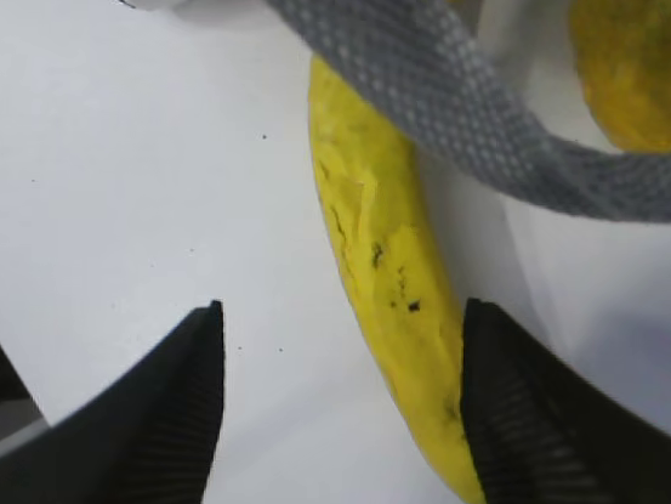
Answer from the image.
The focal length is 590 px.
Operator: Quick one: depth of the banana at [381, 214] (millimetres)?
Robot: 157 mm
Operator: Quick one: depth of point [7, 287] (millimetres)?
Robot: 254 mm
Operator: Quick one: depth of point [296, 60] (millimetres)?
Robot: 214 mm
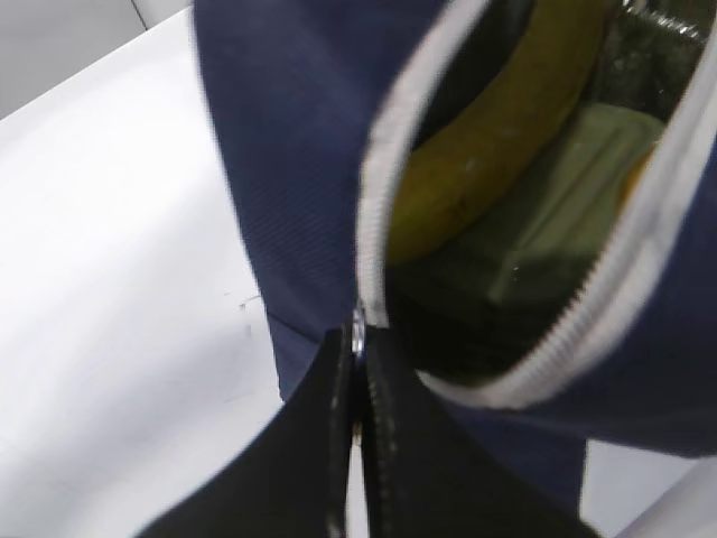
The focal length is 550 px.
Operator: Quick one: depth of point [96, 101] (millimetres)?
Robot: 578 mm
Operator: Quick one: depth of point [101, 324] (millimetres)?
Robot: 347 mm
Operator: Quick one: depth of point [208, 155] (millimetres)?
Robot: 459 mm
